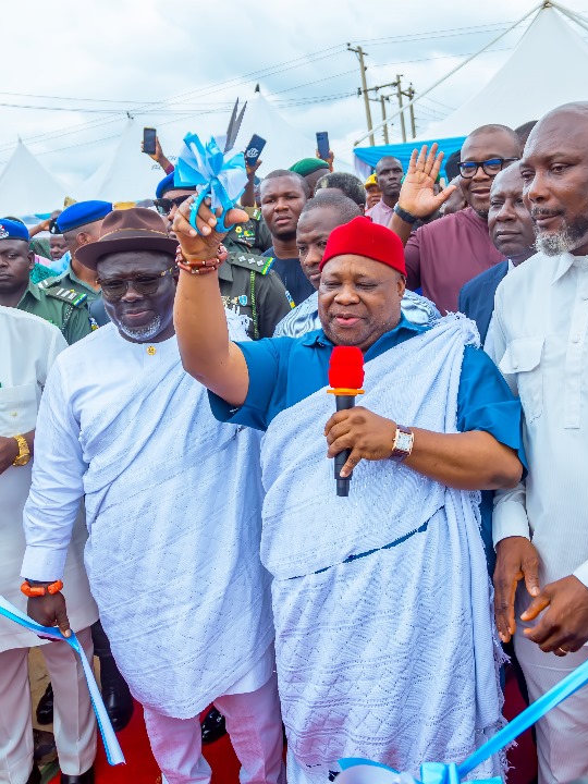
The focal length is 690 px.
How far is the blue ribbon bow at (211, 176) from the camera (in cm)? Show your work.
Endpoints: (195, 133), (195, 229)
Physical size ≈ 25.6 cm
Size in pixels = 229 − 133 = 96 px
Distance = focal length × physical size / size in pixels = 690 × 25.6 / 96 = 184.0 cm
